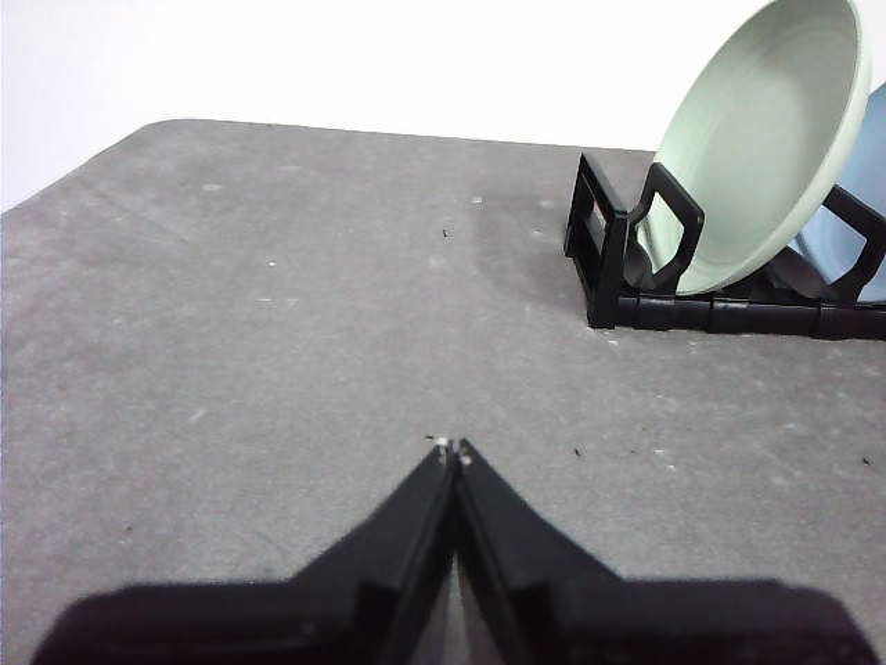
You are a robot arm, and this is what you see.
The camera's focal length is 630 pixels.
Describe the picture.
A robot gripper points over a mottled grey surface, with a black rack holding a pale green plate and a blue plate at the right.
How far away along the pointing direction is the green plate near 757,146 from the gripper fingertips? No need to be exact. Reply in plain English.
32 cm forward.
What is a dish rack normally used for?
Holding dishes upright to dry
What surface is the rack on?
It is on a mottled grey surface with small specks and marks.
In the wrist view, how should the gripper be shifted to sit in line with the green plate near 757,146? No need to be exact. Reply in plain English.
I'd say 20 cm to the right and 4 cm up.
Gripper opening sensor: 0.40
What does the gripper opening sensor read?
0.40
